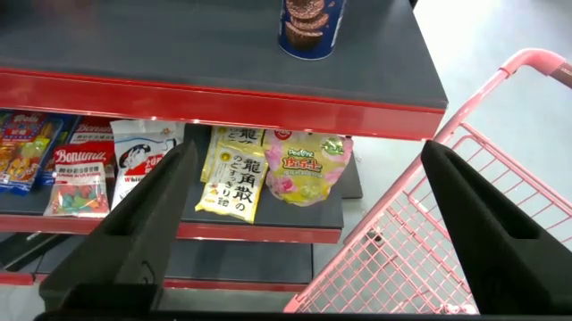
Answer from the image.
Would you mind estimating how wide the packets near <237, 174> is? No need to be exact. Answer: Close to 0.12 m.
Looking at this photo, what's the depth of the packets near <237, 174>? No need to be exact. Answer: 0.68 m, roughly.
